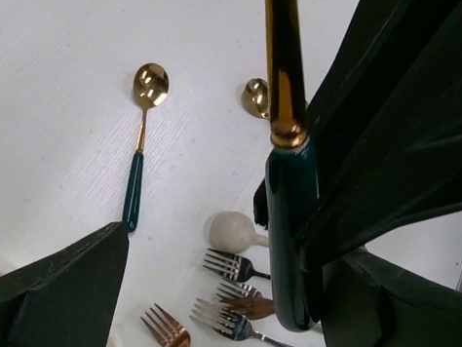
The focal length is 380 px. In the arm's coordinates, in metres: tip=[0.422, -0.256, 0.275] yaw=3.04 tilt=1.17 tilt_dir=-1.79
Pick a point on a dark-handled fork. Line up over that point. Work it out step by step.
Dark-handled fork: pixel (231, 266)
Where the gripper would land: (213, 230)
Gap right in the image ≈ 0.077 m
Gap up in the image ≈ 0.003 m
Image right, in the arm's axes = (cos(yaw), sin(yaw)) = (cos(3.04), sin(3.04)) = (-0.995, 0.101)
Image up, in the arm's axes = (-sin(yaw), cos(yaw)) = (-0.101, -0.995)
Move = gap right × image right + gap up × image up = 0.077 × (-0.995, 0.101) + 0.003 × (-0.101, -0.995) = (-0.077, 0.005) m
Target = tip + move = (0.422, -0.256) + (-0.077, 0.005) = (0.345, -0.251) m
Distance to move = √((-0.077)² + 0.005²) = 0.077 m
Already lined up (within 0.02 m)? 0.077 ≥ 0.02, so no
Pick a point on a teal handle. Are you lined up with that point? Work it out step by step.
Teal handle: pixel (134, 187)
Where the gripper would land: (213, 230)
Gap right in the image ≈ -0.027 m
Gap up in the image ≈ 0.081 m
Image right, in the arm's axes = (cos(yaw), sin(yaw)) = (cos(3.04), sin(3.04)) = (-0.995, 0.101)
Image up, in the arm's axes = (-sin(yaw), cos(yaw)) = (-0.101, -0.995)
Move = gap right × image right + gap up × image up = -0.027 × (-0.995, 0.101) + 0.081 × (-0.101, -0.995) = (0.019, -0.083) m
Target = tip + move = (0.422, -0.256) + (0.019, -0.083) = (0.441, -0.339) m
Distance to move = √(0.019² + (-0.083)²) = 0.085 m
Lined up (within 0.02 m)? 0.085 ≥ 0.02, so no
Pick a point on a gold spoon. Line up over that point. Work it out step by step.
Gold spoon: pixel (255, 97)
Where the gripper would land: (213, 230)
Gap right in the image ≈ 0.105 m
Gap up in the image ≈ 0.198 m
Image right, in the arm's axes = (cos(yaw), sin(yaw)) = (cos(3.04), sin(3.04)) = (-0.995, 0.101)
Image up, in the arm's axes = (-sin(yaw), cos(yaw)) = (-0.101, -0.995)
Move = gap right × image right + gap up × image up = 0.105 × (-0.995, 0.101) + 0.198 × (-0.101, -0.995) = (-0.124, -0.186) m
Target = tip + move = (0.422, -0.256) + (-0.124, -0.186) = (0.298, -0.442) m
Distance to move = √((-0.124)² + (-0.186)²) = 0.224 m
Already lined up (within 0.02 m)? 0.224 ≥ 0.02, so no
